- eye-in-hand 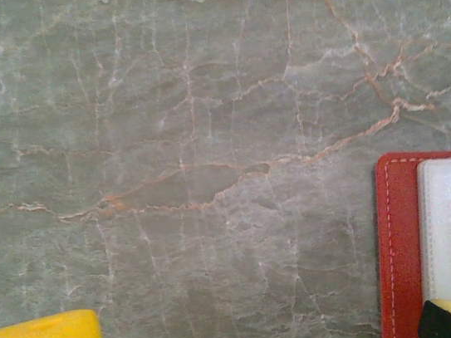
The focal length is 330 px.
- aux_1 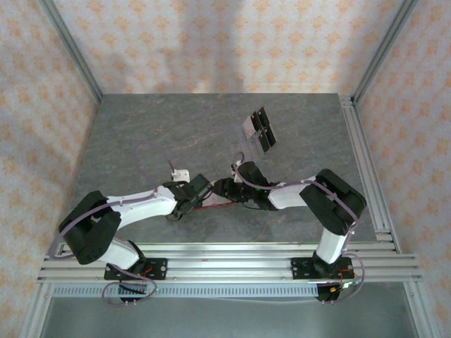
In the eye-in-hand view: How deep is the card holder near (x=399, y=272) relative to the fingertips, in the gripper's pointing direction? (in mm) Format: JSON {"estimate_mm": 24}
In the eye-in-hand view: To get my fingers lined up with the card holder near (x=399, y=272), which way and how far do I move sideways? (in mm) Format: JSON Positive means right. {"right_mm": 50}
